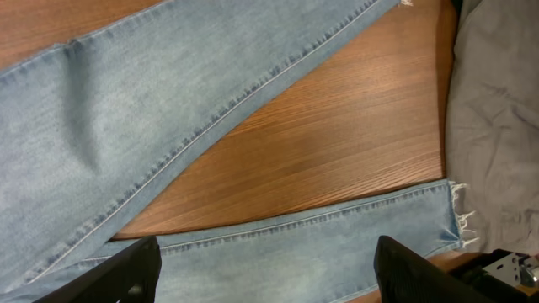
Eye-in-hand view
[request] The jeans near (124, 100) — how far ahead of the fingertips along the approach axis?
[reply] 25.1 centimeters.
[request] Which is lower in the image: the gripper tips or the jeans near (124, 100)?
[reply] The gripper tips.
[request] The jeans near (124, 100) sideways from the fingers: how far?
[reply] Left by 17.6 centimeters.
